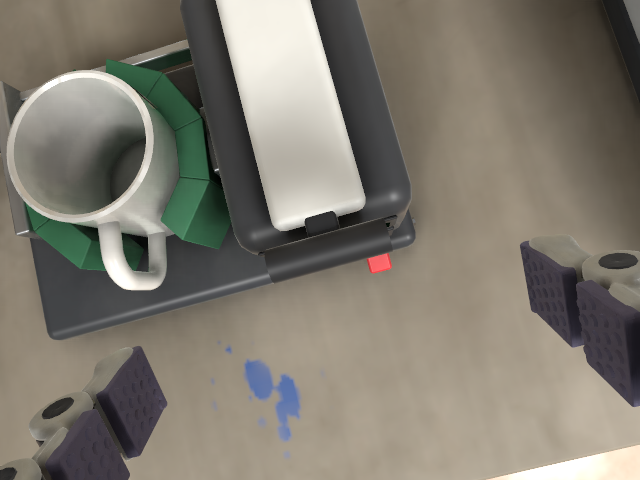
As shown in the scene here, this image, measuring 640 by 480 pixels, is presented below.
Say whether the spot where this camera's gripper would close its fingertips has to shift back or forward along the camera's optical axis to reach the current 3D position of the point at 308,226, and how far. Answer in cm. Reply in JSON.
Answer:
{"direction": "forward", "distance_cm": 7.2}

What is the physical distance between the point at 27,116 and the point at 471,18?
0.995 feet

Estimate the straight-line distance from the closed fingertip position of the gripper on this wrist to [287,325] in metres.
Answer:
0.209

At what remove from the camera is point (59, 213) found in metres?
0.244

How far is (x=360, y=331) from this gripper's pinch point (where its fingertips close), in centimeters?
20.3

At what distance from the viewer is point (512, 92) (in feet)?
1.149

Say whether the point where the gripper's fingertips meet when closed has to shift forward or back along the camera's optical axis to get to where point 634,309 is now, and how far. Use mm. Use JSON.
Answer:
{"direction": "back", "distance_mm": 52}

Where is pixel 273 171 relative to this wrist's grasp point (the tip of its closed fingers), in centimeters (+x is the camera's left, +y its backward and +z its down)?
(2.6, -7.6, -5.8)

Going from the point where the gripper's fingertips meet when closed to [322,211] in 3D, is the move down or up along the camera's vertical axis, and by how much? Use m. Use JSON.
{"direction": "up", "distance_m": 0.039}

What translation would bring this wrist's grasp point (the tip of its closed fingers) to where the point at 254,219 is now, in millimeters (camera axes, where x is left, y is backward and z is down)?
(37, -91, -36)

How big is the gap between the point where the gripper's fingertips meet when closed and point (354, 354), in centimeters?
20.5

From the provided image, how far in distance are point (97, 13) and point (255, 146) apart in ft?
0.874

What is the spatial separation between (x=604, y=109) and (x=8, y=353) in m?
0.478

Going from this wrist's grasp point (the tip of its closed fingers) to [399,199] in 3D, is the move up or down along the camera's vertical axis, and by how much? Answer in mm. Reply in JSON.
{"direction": "up", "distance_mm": 46}

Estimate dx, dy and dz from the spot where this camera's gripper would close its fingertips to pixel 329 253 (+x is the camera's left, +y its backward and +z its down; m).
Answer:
(0.000, -0.062, -0.020)

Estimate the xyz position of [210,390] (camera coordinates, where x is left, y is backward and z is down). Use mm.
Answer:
(80, -352, 110)

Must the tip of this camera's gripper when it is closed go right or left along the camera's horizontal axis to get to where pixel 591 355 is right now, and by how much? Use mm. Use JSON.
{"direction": "right", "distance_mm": 59}

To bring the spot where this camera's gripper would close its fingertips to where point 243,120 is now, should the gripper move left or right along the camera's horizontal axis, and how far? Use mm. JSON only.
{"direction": "left", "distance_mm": 43}

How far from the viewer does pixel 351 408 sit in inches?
13.39

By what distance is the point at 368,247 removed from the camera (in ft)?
0.684
